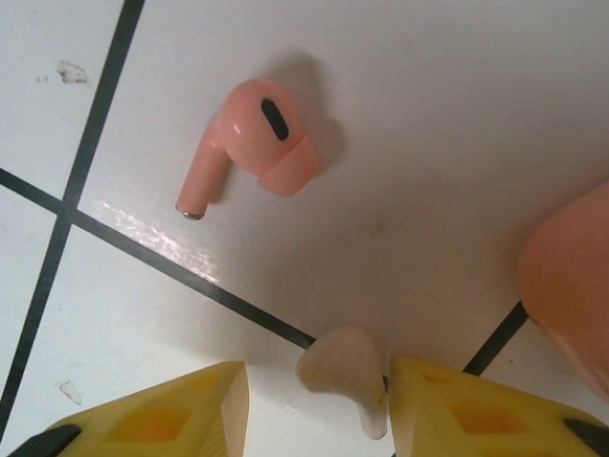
Operator: how far is it the cream earbud at (341, 375) to the salmon-pink earbud at (250, 145)
[1] 3.7 cm [2] 8.2 cm [3] 5.5 cm [4] 12.2 cm
Robot: [3]
Operator: Taking depth into account, what's the distance between the spot at (230, 196) and the spot at (247, 450)?
[1] 3.4 cm [2] 7.0 cm [3] 14.5 cm
Robot: [2]
Operator: How long would a straight line from the spot at (539, 191) to the spot at (576, 255) be?
Robot: 1.6 cm.
